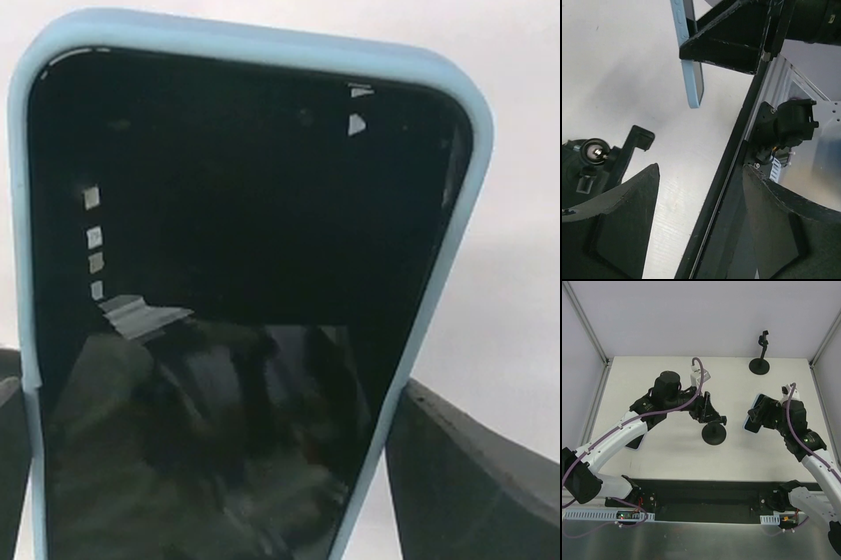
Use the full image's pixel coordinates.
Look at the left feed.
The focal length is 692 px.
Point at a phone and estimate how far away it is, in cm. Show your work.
Location: (243, 286)
Edges: (17, 298), (415, 350)
Size in the image = sqrt((415 - 17)^2 + (350 - 298)^2) = 401 px
Actual size ≈ 7.3 cm
Distance = focal length * actual size / size in the image = 692 * 7.3 / 401 = 12.6 cm
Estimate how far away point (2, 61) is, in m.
0.49
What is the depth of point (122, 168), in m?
0.11
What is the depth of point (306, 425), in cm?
13.9
